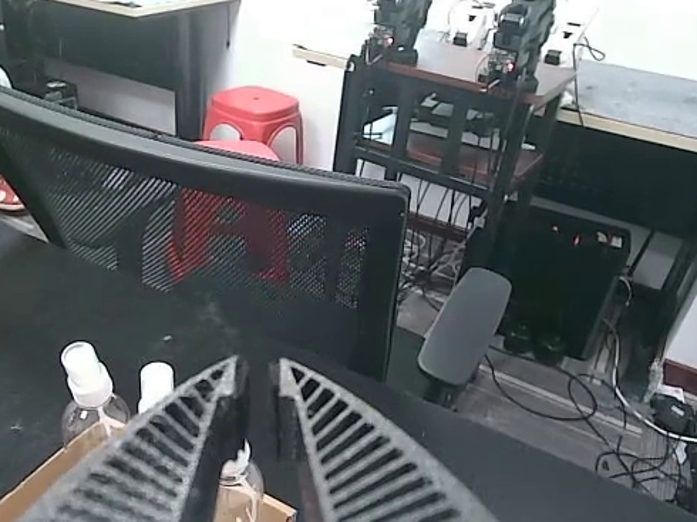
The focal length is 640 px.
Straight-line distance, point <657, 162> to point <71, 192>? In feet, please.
My estimate is 4.2 feet.
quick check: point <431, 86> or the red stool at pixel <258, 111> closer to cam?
Point <431, 86>, it seems.
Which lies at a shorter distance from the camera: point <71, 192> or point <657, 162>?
Point <71, 192>, by the look of it.
